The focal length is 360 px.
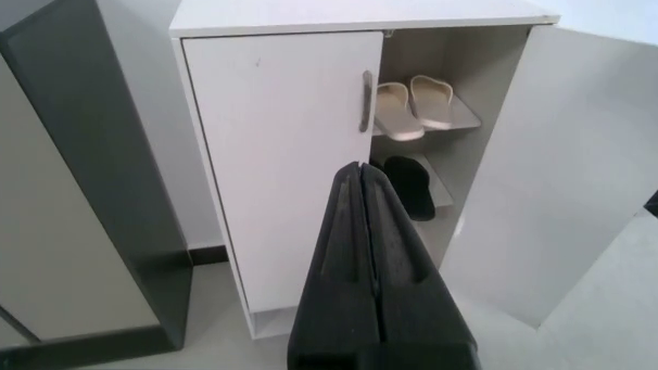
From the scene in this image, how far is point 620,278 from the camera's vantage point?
3.380 ft

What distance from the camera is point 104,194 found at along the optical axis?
550mm

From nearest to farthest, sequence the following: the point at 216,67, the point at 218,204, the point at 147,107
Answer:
the point at 216,67 → the point at 218,204 → the point at 147,107

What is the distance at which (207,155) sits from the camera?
49.2cm

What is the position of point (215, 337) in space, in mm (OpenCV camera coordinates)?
(-276, 371, 873)

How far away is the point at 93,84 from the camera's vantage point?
545mm

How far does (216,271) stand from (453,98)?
74.2cm

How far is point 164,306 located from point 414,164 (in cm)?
61.0

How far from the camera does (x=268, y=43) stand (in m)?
0.41

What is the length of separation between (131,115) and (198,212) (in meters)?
0.30

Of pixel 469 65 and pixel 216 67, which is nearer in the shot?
pixel 216 67

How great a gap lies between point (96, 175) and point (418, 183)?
58.0cm

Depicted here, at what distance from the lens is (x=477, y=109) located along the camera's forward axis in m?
0.62

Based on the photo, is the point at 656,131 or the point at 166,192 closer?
the point at 656,131

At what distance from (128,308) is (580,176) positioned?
82.1 cm

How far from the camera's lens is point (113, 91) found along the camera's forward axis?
0.61 meters

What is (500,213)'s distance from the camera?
2.160 feet

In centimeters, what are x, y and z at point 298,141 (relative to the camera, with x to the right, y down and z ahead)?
(-4.4, -6.0, 50.3)

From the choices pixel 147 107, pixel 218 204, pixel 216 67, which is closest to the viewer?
pixel 216 67

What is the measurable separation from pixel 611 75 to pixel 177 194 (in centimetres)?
83.2

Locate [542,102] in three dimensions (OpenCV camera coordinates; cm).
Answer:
(30.4, -11.8, 51.6)

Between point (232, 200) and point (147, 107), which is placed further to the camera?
point (147, 107)

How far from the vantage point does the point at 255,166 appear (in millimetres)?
521
